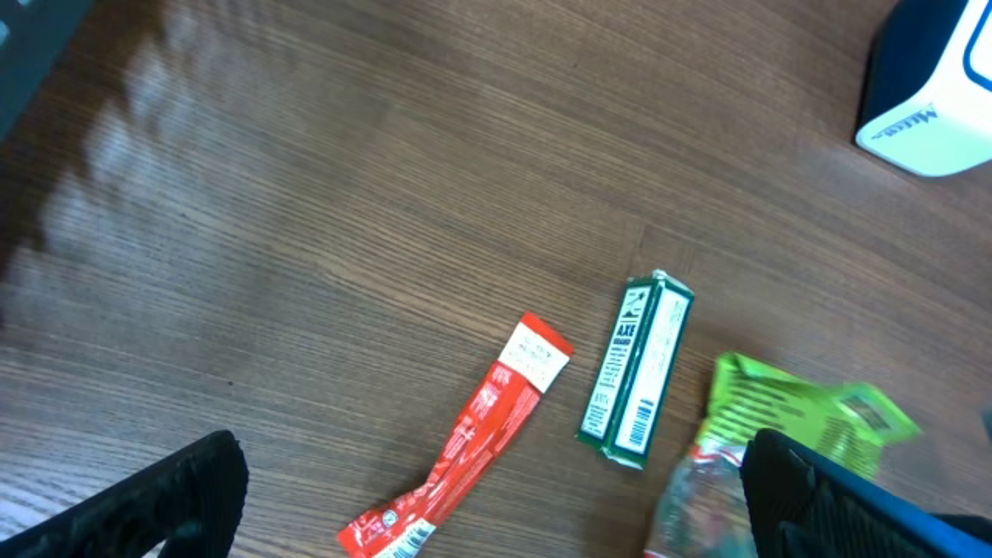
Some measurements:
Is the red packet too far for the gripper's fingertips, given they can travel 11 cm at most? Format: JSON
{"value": true}
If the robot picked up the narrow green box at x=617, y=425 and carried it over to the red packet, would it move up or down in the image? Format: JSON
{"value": "down"}
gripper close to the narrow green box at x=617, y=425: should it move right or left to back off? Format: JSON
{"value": "left"}
